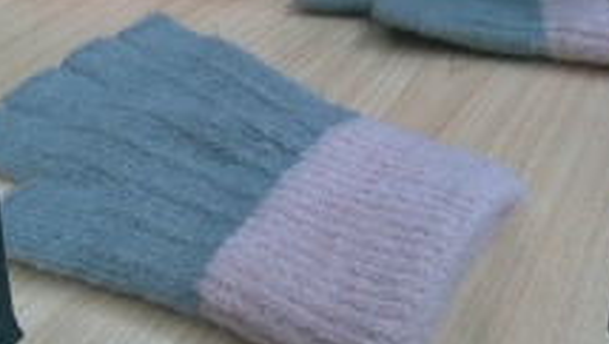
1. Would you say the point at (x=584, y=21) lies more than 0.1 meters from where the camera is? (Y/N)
Y
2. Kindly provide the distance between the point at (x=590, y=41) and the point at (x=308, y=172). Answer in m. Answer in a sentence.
It comes to 0.141 meters.
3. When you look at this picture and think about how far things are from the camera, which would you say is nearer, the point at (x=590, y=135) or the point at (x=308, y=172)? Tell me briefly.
The point at (x=308, y=172), by the look of it.
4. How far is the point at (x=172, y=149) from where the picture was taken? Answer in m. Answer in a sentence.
The camera is 0.183 meters from the point at (x=172, y=149).
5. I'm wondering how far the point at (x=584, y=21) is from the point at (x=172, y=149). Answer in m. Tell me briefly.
Straight line: 0.167 meters.
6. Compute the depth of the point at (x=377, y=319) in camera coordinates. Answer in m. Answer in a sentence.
Its depth is about 0.129 meters.
